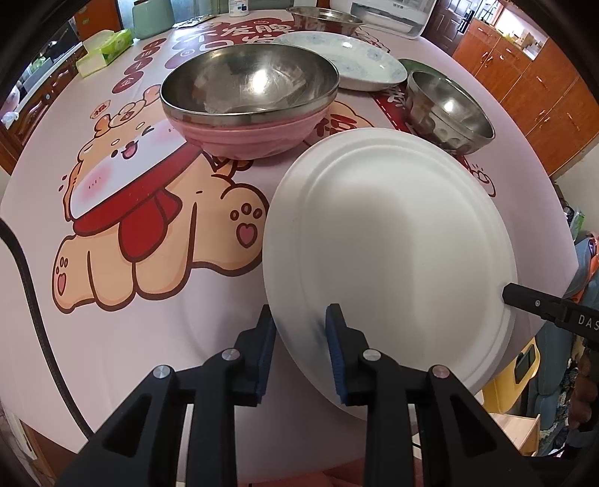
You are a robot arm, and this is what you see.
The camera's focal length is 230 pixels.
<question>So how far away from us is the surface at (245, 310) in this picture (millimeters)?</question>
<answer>132 mm</answer>
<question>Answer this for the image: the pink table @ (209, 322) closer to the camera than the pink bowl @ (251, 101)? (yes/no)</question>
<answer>Yes</answer>
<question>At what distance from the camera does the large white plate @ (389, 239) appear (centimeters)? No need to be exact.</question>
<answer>15 cm</answer>
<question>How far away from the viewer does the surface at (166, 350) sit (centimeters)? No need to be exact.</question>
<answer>12 cm</answer>
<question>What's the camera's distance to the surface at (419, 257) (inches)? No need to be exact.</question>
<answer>6 in</answer>
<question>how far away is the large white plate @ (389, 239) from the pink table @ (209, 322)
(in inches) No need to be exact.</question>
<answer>5 in</answer>
